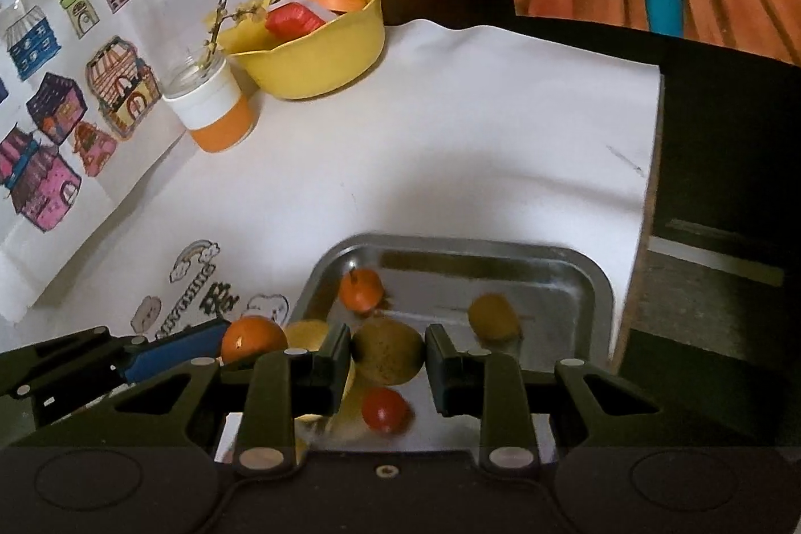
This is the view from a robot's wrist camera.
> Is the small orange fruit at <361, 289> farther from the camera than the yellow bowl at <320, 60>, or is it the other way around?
The yellow bowl
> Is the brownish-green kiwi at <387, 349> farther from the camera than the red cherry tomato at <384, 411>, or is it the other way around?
The red cherry tomato
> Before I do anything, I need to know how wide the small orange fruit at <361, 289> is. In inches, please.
Roughly 1.2 inches
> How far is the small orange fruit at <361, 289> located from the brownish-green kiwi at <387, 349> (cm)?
Roughly 14.8 centimeters
